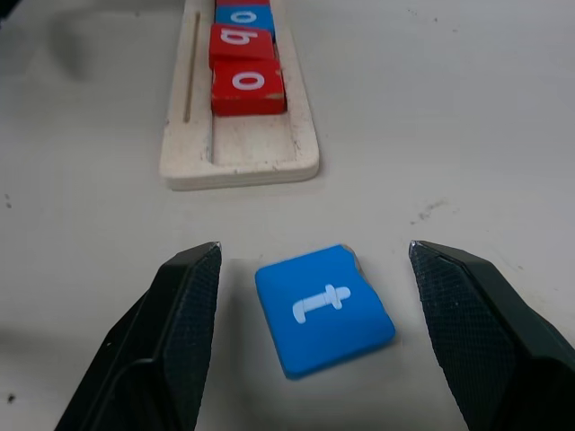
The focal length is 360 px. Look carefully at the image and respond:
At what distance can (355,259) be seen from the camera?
0.342 ft

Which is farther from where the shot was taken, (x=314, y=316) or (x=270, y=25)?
(x=270, y=25)

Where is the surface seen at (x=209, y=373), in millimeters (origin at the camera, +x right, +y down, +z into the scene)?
(-19, 41, 91)

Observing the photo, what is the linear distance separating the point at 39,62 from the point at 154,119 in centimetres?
8.5

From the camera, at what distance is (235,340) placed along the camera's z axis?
3.81 inches

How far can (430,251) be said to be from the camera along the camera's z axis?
0.093m

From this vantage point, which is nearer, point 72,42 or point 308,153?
point 308,153

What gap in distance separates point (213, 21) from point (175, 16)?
3.5cm

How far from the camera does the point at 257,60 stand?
168 mm

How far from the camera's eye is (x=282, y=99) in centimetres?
15.3

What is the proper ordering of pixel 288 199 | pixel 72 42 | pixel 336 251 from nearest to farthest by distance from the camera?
pixel 336 251 → pixel 288 199 → pixel 72 42

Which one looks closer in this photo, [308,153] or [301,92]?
[308,153]

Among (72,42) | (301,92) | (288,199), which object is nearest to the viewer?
(288,199)

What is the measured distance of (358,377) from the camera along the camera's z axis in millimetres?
91

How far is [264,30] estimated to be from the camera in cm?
18.5

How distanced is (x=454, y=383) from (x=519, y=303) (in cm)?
2.6

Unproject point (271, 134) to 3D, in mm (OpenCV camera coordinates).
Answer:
(-5, -34, 148)

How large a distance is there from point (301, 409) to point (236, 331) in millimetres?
26

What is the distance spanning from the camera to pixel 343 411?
8.6 cm

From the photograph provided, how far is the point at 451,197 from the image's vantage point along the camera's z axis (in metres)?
0.127

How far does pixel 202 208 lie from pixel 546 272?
112mm

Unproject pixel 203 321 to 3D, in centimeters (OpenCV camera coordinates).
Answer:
(-1.9, 2.5, 8.3)

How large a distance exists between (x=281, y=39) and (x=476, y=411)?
18.2cm
